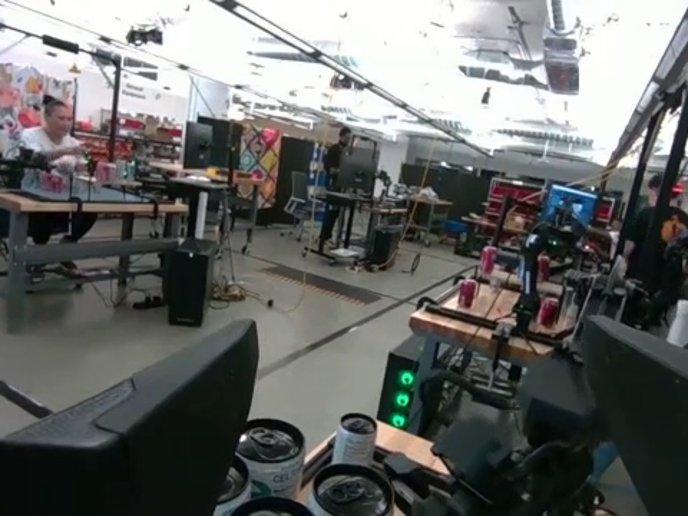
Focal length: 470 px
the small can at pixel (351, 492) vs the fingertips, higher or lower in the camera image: lower
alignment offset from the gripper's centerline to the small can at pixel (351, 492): 26 mm left / 189 mm down
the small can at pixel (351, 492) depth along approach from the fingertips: 135 mm
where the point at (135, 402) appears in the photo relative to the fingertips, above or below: below
